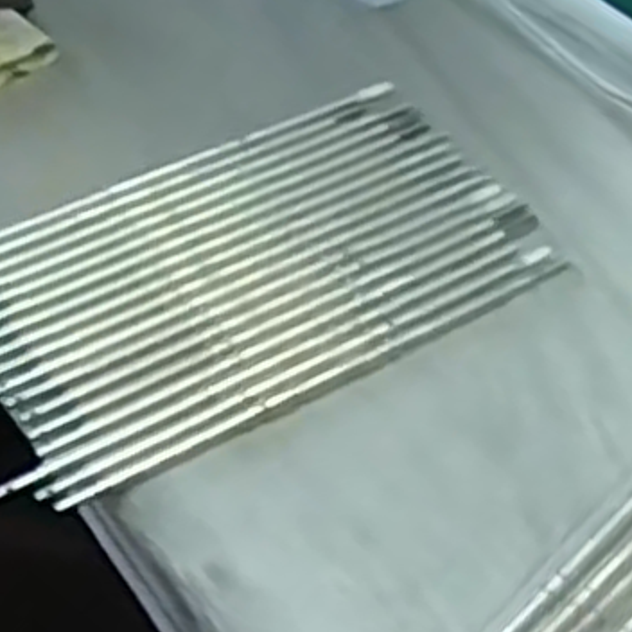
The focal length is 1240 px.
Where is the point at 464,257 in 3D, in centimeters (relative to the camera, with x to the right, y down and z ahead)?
(7.2, -2.8, 59.9)

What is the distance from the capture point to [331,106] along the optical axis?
26.17 inches

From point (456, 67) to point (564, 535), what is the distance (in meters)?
0.321

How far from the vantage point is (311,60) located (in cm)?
70.4

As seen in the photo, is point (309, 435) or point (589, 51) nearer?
point (309, 435)

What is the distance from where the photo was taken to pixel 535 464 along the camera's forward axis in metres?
0.508

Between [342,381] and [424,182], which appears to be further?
[424,182]

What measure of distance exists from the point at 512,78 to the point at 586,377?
224mm

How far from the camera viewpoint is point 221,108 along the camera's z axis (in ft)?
2.235

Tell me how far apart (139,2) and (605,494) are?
1.338 ft

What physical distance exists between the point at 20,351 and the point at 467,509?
206mm

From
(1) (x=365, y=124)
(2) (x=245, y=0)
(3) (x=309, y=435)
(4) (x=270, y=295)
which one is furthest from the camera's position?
(2) (x=245, y=0)

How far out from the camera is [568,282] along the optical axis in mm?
590

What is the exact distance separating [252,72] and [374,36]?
3.13 inches

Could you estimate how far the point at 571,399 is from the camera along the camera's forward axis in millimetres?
534

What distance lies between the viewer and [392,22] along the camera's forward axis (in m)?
0.736

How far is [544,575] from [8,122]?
387mm

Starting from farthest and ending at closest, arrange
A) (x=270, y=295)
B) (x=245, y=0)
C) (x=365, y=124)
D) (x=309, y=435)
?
(x=245, y=0) > (x=365, y=124) > (x=270, y=295) > (x=309, y=435)

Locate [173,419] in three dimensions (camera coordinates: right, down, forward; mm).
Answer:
(-60, 44, 532)

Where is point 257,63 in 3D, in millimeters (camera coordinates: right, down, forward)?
(-33, -142, 700)

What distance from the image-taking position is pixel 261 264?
0.589 metres

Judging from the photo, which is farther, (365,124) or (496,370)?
(365,124)

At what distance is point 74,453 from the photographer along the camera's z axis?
515 millimetres
